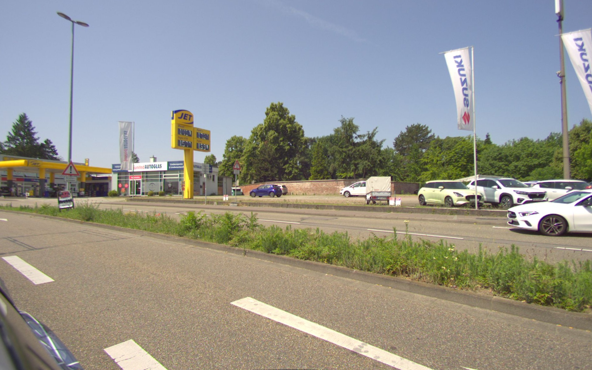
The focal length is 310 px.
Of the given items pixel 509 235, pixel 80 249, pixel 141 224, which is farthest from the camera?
pixel 141 224

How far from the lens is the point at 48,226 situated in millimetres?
13215

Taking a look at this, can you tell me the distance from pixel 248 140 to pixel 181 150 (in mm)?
48495

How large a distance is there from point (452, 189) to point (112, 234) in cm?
1585

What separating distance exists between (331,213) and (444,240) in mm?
8844

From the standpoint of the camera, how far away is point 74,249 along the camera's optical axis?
7.76 meters

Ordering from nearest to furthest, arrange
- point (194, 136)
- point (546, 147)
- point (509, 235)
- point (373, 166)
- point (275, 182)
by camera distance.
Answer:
1. point (509, 235)
2. point (194, 136)
3. point (373, 166)
4. point (275, 182)
5. point (546, 147)

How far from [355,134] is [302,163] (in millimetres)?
28648

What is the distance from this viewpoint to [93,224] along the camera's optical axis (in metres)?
12.4

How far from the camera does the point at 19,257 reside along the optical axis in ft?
22.3

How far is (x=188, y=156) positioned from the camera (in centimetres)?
2827

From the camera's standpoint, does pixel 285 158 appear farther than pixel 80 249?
Yes

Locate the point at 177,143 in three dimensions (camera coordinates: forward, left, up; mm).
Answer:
(27287, 10119, 3501)

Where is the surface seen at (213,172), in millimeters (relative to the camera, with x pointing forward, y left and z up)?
(48017, 12164, 1692)

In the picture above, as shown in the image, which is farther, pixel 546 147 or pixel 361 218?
pixel 546 147

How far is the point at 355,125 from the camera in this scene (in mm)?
43333

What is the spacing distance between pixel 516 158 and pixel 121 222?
2779 inches

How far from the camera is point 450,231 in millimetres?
10230

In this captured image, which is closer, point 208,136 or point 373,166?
point 208,136

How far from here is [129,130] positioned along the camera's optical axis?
1264 inches

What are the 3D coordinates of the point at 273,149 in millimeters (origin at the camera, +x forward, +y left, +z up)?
(60327, 3499, 6615)

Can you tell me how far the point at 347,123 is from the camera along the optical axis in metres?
42.3

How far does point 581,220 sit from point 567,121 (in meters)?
14.4
